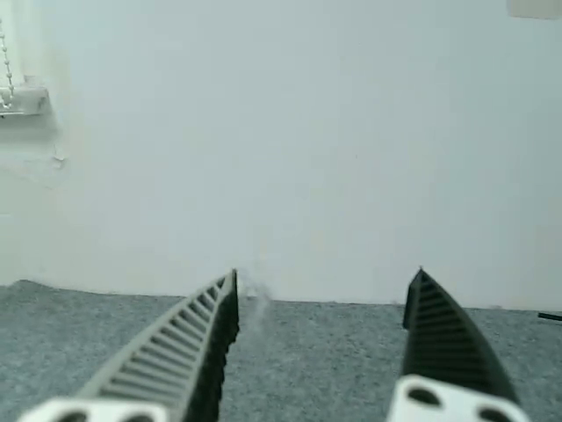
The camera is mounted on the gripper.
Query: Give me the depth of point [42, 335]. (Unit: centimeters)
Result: ~45.7 centimeters
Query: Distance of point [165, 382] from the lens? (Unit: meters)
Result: ~0.080 meters
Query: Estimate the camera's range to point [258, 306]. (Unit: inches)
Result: ~19.9 inches
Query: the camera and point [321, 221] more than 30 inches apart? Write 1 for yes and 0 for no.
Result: 0
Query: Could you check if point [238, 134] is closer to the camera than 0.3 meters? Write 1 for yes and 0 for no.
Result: 0
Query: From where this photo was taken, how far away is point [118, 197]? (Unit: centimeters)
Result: ~50.8 centimeters
